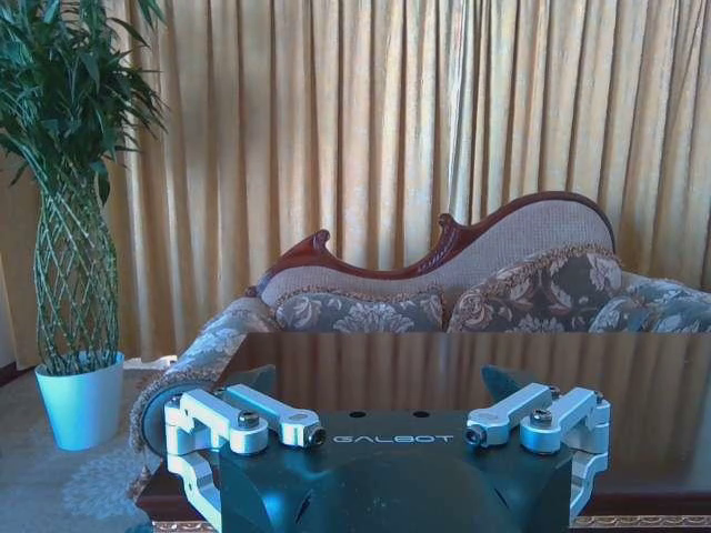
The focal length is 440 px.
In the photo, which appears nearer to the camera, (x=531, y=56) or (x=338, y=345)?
(x=338, y=345)

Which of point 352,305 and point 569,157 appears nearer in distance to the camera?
point 352,305

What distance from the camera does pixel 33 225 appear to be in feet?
7.871

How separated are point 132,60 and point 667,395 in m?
2.631

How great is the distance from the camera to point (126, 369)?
2576 millimetres

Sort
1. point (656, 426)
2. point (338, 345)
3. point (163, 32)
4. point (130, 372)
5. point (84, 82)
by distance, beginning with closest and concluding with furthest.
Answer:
point (656, 426) < point (338, 345) < point (84, 82) < point (163, 32) < point (130, 372)

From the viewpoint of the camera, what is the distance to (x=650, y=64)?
8.070 feet

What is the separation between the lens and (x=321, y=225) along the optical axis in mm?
2489

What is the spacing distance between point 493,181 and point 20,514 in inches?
101.59

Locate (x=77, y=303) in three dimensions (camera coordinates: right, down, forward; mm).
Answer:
(-1162, 131, 1807)

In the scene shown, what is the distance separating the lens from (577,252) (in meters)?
1.765

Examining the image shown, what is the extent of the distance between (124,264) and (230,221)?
0.631 metres

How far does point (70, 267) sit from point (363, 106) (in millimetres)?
1606

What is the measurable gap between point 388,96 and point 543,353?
1.983 m

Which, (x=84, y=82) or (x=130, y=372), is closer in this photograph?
(x=84, y=82)

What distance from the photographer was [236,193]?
8.056 feet

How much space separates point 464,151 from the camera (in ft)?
8.023

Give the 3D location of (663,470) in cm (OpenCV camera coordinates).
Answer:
(30.7, 19.8, 43.4)

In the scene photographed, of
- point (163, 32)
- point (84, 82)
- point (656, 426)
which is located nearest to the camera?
point (656, 426)

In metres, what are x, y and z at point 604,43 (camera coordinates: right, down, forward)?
(1.378, -1.269, 2.409)

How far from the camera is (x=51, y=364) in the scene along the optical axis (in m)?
1.808

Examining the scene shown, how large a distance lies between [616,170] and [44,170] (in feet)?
9.362

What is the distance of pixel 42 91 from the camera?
1551 millimetres
